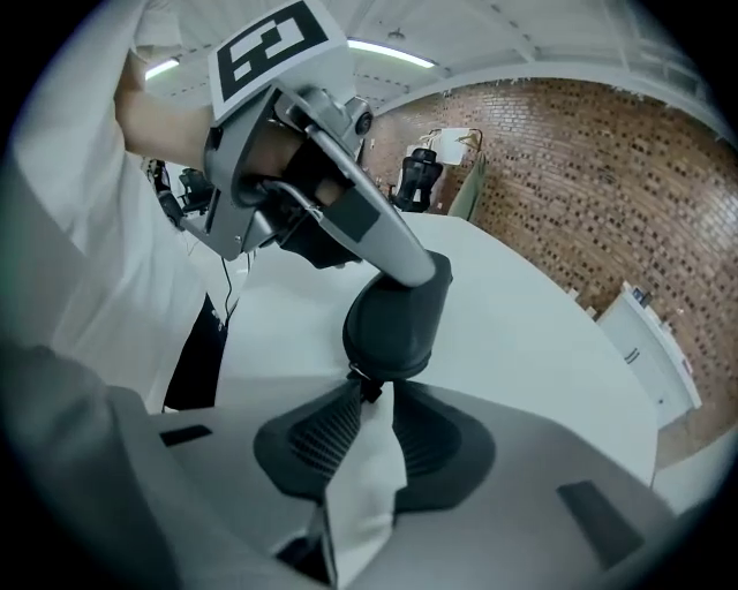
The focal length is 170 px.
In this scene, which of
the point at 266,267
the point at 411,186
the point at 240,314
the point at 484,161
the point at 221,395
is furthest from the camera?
the point at 411,186

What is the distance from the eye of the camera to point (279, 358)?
0.461 ft

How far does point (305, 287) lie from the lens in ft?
0.710

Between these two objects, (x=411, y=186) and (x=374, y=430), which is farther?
(x=411, y=186)

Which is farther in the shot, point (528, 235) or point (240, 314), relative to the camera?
point (528, 235)

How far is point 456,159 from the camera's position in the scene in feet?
5.572

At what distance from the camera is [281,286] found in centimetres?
21.4

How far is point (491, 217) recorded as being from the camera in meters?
1.858

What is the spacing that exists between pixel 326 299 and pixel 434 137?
2796mm

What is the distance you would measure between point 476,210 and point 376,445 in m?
2.735

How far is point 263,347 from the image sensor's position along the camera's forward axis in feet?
0.483

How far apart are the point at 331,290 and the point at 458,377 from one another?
0.560ft

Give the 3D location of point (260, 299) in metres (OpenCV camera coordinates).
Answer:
(-0.138, 0.005, 0.195)

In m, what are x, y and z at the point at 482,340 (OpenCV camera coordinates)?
(0.129, 0.053, 0.180)

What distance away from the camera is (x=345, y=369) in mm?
143

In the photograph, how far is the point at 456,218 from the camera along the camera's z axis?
0.561 m

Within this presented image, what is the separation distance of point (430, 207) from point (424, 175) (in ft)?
3.550

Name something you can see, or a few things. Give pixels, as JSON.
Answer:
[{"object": "case", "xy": [392, 330]}]
